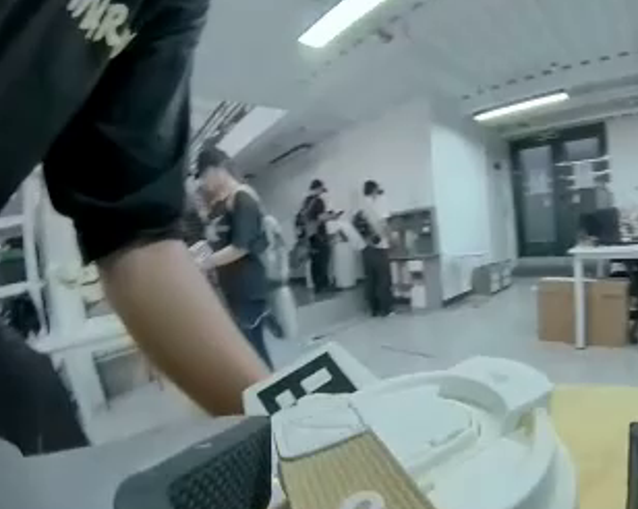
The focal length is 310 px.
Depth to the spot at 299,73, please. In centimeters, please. 348.9
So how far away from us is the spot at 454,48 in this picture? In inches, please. 109.6
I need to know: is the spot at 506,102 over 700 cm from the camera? No.
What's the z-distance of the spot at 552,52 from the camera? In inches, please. 97.5
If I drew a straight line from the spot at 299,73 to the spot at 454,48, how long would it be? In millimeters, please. 1733
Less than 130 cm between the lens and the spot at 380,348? No.
